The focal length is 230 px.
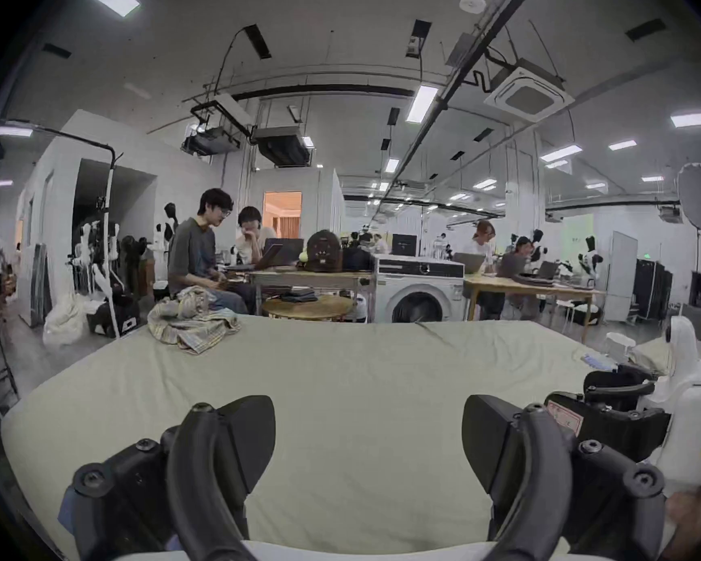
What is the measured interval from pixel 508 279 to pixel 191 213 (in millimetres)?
5903

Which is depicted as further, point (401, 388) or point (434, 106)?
point (434, 106)

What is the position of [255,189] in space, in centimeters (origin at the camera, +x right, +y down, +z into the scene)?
(-266.5, -253.6, 578.6)

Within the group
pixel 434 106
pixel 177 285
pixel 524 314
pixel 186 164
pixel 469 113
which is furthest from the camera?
pixel 469 113

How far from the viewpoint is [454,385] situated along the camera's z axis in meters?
0.516

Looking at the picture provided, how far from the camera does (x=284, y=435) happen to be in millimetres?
344

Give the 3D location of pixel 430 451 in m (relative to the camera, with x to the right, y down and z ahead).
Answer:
(0.135, 0.297, 0.311)

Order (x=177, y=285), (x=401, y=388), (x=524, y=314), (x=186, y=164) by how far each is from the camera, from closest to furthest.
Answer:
(x=401, y=388)
(x=177, y=285)
(x=524, y=314)
(x=186, y=164)

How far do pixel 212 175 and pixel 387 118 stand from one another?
5.227 meters

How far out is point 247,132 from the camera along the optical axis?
179.49 inches

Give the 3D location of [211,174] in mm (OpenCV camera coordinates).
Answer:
(-3627, -2778, 4919)

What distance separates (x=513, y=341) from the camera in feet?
2.541

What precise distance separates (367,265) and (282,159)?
515.6cm

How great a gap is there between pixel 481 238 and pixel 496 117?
560.5cm

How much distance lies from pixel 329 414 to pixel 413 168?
8680 mm

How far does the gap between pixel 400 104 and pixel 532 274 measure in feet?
19.907

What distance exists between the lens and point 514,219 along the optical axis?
17.565 ft

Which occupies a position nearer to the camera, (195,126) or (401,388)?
(401,388)

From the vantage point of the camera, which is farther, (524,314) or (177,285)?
(524,314)

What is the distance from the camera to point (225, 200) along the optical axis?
55.43 inches

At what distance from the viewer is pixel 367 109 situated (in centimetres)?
550.3

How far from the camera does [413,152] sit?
558.0 cm

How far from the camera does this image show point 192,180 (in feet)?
14.147
